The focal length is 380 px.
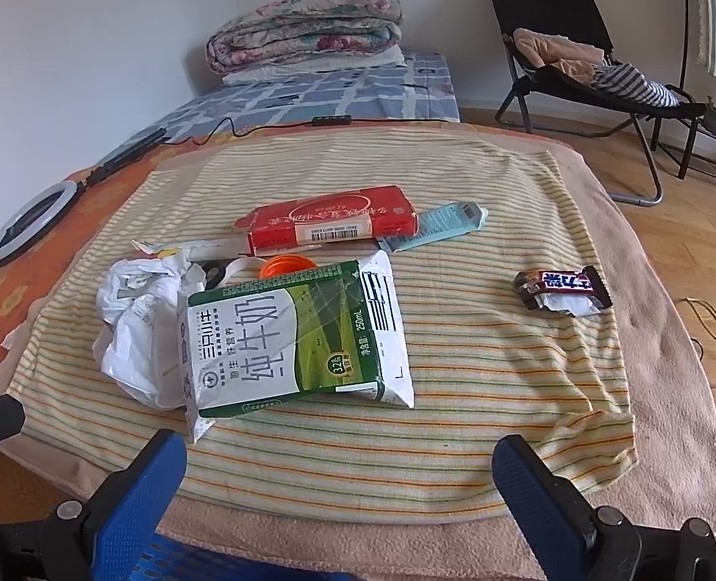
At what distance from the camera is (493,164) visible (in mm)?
424

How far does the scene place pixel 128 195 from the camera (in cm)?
53.0

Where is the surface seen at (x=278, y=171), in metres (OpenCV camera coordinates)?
(-0.098, -0.151, 0.447)

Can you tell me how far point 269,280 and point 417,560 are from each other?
6.95 inches

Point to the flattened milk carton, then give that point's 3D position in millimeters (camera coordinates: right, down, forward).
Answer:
(296, 339), at (-34, 27, 204)

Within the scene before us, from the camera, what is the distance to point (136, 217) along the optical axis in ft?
1.385

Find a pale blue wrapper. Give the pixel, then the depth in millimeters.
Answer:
(433,223), 326 millimeters

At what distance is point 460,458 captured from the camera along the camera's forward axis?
0.186 metres

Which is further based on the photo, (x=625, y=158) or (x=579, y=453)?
(x=625, y=158)

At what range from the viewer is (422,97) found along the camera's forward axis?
792mm

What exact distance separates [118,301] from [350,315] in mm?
164

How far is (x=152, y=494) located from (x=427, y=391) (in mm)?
170

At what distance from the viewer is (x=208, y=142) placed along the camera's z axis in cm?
64.1

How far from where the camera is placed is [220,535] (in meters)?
0.165

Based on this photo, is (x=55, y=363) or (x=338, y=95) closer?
(x=55, y=363)

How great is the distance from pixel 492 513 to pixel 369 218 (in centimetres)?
22.7

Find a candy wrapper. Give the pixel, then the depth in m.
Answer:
(564, 290), 0.250 m

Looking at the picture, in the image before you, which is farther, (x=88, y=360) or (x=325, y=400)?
(x=88, y=360)

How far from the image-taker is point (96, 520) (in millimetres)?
54

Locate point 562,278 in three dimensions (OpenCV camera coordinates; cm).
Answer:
(16.0, -1.3, 26.2)
